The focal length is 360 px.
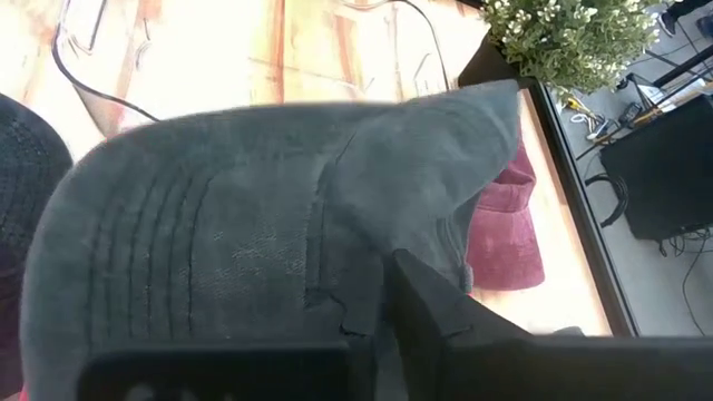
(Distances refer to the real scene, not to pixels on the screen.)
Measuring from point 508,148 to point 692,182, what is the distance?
2486 millimetres

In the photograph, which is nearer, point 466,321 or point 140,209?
point 466,321

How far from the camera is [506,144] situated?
0.504 feet

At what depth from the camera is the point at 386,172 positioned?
12.7 cm

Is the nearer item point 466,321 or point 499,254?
point 466,321

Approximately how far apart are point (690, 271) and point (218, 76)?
114.27 inches

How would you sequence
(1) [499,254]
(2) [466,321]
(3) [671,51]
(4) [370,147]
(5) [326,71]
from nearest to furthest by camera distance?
(2) [466,321]
(4) [370,147]
(1) [499,254]
(5) [326,71]
(3) [671,51]

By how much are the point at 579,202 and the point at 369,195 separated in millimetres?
462

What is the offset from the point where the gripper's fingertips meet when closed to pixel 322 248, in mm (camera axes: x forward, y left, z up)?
(8, 21, 3)

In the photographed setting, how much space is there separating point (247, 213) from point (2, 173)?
0.209 metres

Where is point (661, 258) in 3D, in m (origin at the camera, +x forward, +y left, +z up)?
(2.124, -1.823, -0.340)

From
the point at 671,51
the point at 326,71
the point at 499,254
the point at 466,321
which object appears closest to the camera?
the point at 466,321

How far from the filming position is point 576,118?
2509 millimetres

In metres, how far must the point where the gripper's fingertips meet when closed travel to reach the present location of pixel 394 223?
0.016

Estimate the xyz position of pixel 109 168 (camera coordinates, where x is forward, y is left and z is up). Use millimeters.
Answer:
(114, 79, 11)

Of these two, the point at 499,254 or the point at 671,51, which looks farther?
the point at 671,51

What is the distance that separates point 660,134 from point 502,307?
2.419 m

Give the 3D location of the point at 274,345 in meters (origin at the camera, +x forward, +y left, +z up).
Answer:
(0.034, 0.008, -0.014)

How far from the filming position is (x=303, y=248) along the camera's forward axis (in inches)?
4.61

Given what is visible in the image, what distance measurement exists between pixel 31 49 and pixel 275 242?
32.4cm

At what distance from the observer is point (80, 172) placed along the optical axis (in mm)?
112

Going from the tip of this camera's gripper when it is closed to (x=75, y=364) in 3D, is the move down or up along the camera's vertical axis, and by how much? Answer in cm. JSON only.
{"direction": "down", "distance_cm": 2.6}

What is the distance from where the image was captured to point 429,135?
138 millimetres

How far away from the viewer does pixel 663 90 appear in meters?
2.843

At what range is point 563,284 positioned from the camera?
0.418m

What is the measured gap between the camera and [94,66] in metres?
0.302

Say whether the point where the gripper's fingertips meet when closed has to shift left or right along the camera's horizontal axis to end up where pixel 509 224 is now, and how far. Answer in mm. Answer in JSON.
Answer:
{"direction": "right", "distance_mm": 143}
